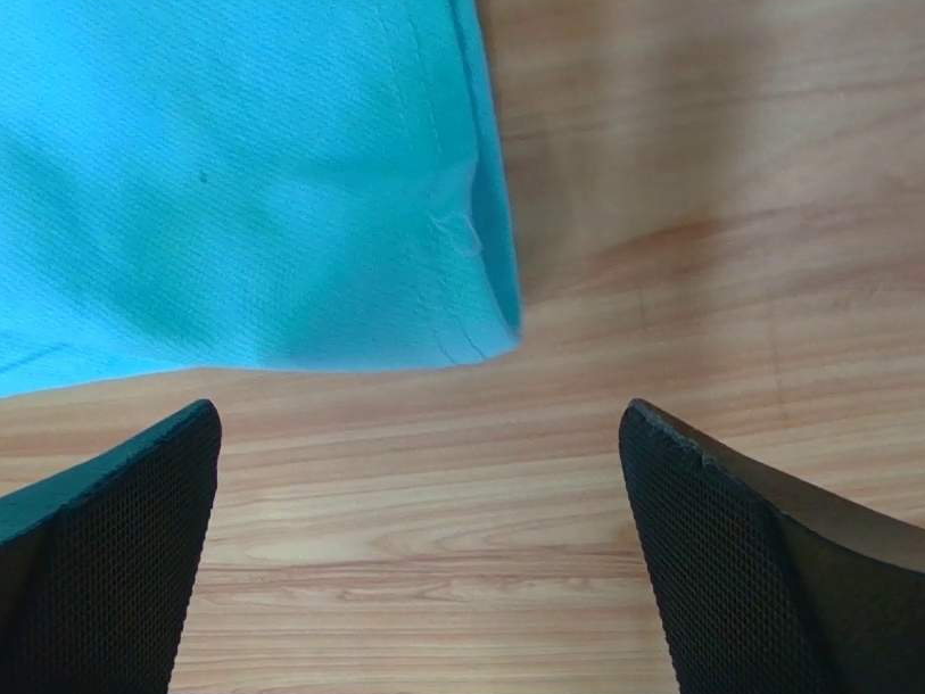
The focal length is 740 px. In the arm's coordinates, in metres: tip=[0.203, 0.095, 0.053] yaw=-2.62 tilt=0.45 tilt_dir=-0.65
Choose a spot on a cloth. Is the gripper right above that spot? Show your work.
Cloth: at (104, 155)
Spot straight below the gripper: (453, 327)
Offset right in the image ≈ -0.090 m
Offset up in the image ≈ 0.038 m
Image right, in the arm's axes = (cos(yaw), sin(yaw)) = (cos(-2.62), sin(-2.62)) = (-0.867, -0.498)
Image up, in the arm's axes = (-sin(yaw), cos(yaw)) = (0.498, -0.867)
Move = offset right · image right + offset up · image up = -0.090 · (-0.867, -0.498) + 0.038 · (0.498, -0.867) = (0.097, 0.012) m
Target = tip + move = (0.203, 0.095) + (0.097, 0.012) = (0.300, 0.107) m
Distance to move = √(0.097² + 0.012²) = 0.098 m
Lined up (within 0.02 m)? 0.098 ≥ 0.02, so no
